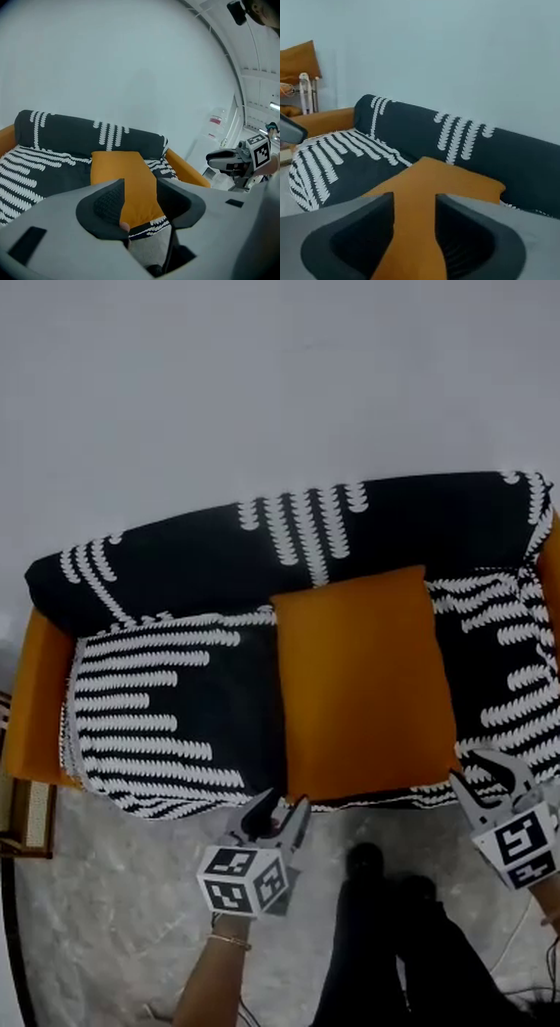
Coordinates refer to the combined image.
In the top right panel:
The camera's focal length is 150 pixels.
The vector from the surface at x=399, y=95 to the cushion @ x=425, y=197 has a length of 73.4 cm.
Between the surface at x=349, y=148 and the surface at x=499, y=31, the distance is 101.3 cm.
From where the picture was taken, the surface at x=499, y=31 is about 52.6 cm away.
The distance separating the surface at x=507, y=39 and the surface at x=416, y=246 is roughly 78.6 cm.
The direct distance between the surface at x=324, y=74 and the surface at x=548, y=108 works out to 186.0 cm.
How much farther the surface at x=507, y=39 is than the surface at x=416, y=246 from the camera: 18.5 cm.
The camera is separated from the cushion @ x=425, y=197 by 48.6 cm.
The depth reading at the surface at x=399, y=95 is 101.5 cm.
